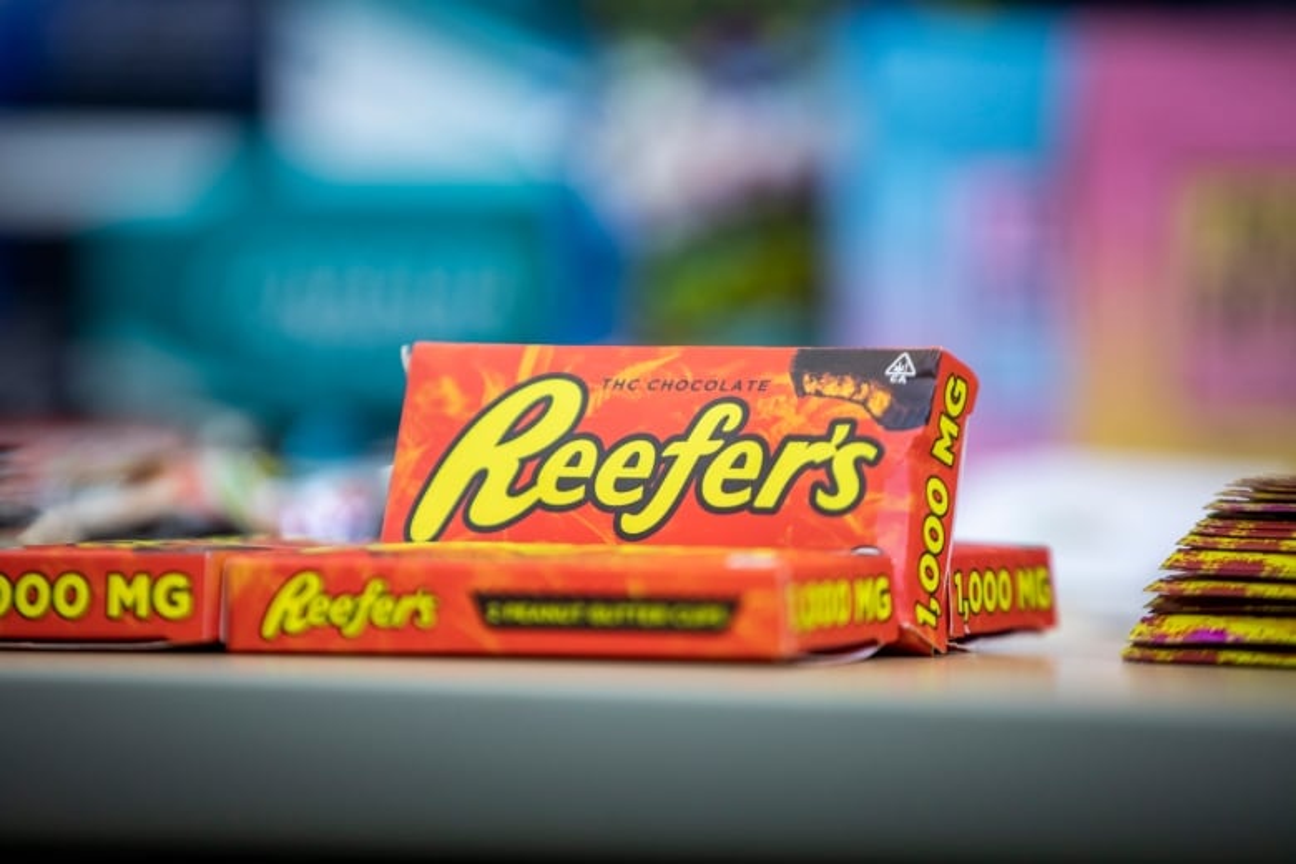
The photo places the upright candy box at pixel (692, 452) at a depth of 64.2 cm.
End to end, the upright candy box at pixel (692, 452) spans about 12.8 cm.
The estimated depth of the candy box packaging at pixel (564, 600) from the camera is 57.6 cm.
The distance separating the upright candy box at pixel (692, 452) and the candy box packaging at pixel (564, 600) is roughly 7.7 cm.
